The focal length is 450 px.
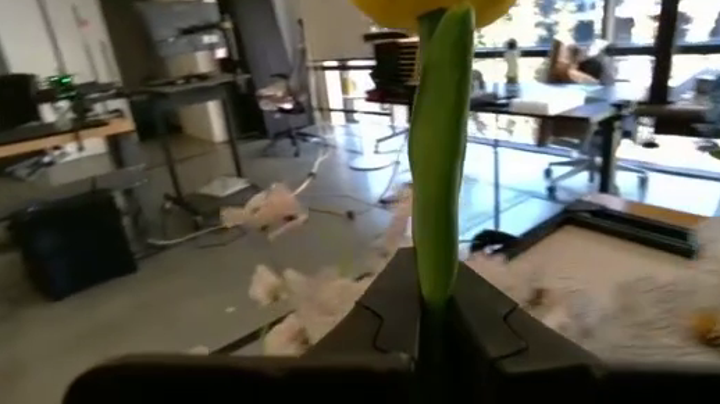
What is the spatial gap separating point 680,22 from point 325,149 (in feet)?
11.789

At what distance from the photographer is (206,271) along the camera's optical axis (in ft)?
8.218

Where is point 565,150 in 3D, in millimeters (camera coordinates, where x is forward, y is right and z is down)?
(3024, 1395, -350)

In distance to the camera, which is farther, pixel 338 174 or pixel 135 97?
pixel 338 174

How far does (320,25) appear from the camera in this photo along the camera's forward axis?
382.9 centimetres

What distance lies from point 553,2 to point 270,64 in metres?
2.263

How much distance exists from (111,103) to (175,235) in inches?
36.17

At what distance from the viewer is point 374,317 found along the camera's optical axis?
0.231 ft

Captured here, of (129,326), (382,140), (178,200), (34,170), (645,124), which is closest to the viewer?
(645,124)

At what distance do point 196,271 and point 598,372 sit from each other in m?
2.673

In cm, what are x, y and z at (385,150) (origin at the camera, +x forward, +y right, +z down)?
(407.8, 23.3, -46.6)

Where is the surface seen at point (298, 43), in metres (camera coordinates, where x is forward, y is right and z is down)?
(4.061, -0.561, -1.437)

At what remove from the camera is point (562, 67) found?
8.404ft

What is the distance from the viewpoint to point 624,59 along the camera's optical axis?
2892 mm

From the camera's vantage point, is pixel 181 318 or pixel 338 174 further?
pixel 338 174

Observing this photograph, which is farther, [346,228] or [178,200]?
[178,200]

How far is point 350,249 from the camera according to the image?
2546mm

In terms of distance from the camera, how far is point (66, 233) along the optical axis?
2.367 metres

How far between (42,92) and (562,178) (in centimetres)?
325.5

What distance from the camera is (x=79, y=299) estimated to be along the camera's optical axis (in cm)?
235.8

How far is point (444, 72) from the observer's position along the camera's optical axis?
0.228 feet

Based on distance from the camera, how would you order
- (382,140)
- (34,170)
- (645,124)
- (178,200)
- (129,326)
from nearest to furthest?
1. (645,124)
2. (129,326)
3. (34,170)
4. (178,200)
5. (382,140)

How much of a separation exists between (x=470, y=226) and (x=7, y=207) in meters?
2.449
